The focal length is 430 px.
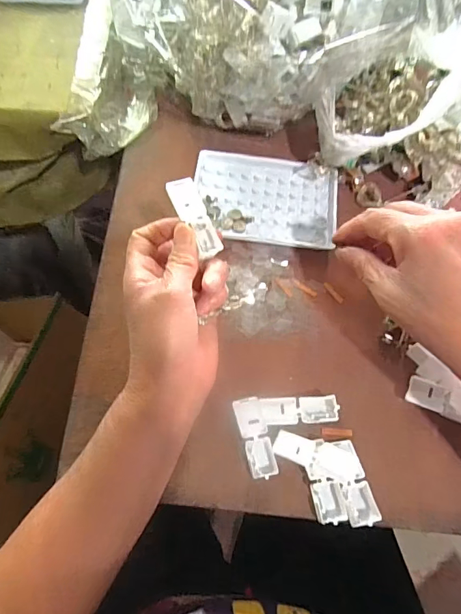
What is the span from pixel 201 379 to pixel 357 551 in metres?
0.39

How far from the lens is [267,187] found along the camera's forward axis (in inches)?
16.48

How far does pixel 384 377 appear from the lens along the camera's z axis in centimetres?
34.0

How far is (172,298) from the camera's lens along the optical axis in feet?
0.84

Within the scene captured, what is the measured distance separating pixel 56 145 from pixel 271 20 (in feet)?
0.73

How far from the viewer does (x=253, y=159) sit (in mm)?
432

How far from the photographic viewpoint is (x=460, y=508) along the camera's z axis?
30.8 cm

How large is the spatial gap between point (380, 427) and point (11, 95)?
0.43 meters

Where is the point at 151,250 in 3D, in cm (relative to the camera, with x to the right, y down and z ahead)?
(-5.6, -3.9, 30.0)

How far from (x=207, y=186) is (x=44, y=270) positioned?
1.721ft

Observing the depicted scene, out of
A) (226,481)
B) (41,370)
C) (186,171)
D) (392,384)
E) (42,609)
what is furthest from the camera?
(41,370)

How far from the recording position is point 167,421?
258 mm

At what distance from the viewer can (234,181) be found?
1.371ft

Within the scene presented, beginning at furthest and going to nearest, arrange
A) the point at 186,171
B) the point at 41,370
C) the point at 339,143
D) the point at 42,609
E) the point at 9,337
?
the point at 9,337, the point at 41,370, the point at 186,171, the point at 339,143, the point at 42,609

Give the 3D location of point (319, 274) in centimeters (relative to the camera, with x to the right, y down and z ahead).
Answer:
(7.5, -2.7, 38.3)

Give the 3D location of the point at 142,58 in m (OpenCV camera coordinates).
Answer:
(-0.095, -0.261, 0.465)

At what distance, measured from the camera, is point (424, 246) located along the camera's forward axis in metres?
0.26

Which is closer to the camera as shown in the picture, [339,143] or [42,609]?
[42,609]

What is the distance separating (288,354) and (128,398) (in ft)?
0.46

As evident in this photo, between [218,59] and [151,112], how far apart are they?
9.0 cm

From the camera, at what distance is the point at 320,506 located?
29.6 cm

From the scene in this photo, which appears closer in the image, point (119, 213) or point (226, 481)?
point (226, 481)

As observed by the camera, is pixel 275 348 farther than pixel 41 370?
No
